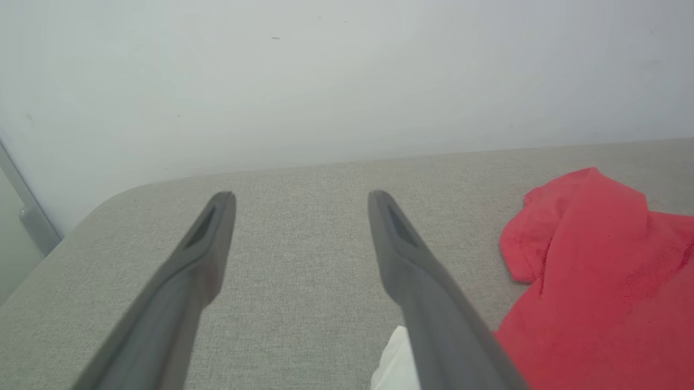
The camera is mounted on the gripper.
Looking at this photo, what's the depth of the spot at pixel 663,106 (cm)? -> 64.6
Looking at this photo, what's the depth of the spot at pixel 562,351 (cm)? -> 22.9
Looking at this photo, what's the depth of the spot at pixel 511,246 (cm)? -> 30.9
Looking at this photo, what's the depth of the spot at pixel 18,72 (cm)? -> 54.2
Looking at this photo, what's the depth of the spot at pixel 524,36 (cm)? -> 56.4
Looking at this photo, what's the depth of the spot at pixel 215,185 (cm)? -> 47.1
